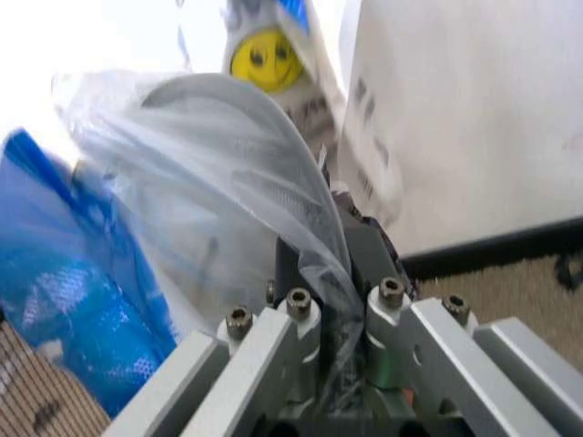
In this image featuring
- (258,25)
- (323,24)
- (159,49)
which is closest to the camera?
(323,24)

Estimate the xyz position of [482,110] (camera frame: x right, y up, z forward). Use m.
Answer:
(0.273, 0.116, 0.411)

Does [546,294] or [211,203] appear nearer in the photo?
[211,203]

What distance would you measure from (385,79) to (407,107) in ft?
0.150

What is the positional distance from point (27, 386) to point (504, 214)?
115.8 cm

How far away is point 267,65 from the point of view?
379mm

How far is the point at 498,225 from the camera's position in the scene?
48.5 centimetres

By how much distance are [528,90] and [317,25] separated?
0.304 metres

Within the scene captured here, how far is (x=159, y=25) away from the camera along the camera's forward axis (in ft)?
1.376

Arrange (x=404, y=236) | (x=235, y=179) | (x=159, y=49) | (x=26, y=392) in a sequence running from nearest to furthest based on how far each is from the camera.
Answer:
(x=235, y=179), (x=159, y=49), (x=404, y=236), (x=26, y=392)

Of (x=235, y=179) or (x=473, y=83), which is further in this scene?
(x=473, y=83)

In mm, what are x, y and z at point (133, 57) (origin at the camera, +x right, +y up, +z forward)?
(-236, 186, 446)

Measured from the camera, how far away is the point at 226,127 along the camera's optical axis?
0.407ft

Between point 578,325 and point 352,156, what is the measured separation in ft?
1.260

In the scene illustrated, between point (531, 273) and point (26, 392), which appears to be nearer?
point (531, 273)

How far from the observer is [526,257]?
1.626 feet

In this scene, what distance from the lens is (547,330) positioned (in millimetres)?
426

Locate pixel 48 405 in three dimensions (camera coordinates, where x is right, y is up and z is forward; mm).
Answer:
(-583, -338, 710)

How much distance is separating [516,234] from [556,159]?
0.103m

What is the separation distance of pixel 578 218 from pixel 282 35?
50.3 cm

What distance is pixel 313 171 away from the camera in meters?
0.113

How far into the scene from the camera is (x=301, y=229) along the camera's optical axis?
0.368ft

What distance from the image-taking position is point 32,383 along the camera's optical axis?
2.607 feet
